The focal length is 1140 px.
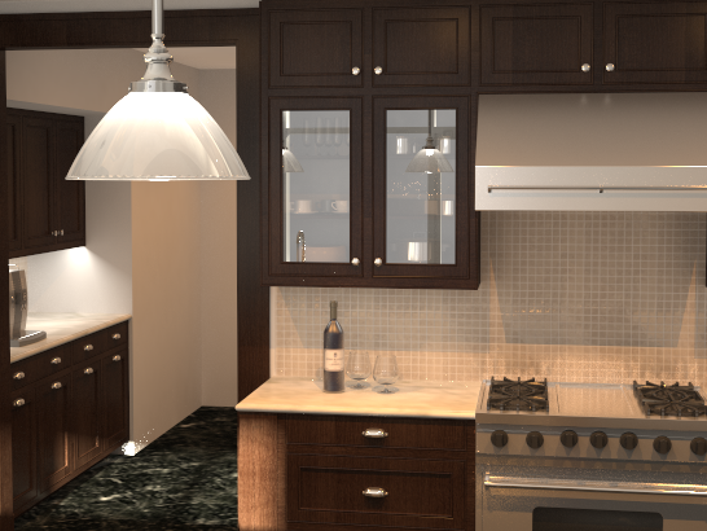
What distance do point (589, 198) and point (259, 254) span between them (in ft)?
5.07

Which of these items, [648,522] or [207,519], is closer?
[648,522]

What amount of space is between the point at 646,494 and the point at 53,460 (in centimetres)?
333

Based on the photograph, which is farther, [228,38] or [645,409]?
[228,38]

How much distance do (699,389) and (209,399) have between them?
4841mm

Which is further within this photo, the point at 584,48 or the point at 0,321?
the point at 0,321

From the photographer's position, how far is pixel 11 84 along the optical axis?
5.50 meters

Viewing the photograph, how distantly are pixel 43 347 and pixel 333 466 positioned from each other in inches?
85.0

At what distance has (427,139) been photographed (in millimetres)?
4630

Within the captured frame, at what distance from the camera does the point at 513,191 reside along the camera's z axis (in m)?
4.30

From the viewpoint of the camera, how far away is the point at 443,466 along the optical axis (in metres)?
4.42

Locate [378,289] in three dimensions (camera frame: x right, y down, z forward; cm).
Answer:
(11, 10, 501)

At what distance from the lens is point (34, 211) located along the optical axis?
21.4ft

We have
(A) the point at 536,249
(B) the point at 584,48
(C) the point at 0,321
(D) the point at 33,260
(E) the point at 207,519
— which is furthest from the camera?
(D) the point at 33,260

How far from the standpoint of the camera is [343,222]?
471 centimetres

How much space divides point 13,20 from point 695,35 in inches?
117

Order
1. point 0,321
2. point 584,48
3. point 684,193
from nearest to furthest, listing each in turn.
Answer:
point 684,193 < point 584,48 < point 0,321

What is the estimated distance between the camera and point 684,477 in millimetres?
4261

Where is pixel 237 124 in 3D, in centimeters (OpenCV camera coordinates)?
(-51, -62, 504)

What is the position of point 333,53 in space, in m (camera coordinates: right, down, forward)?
(-0.08, -0.87, 4.66)

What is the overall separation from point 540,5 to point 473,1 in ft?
0.87

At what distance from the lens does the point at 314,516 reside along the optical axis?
4509 mm

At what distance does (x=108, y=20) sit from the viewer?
5090 mm
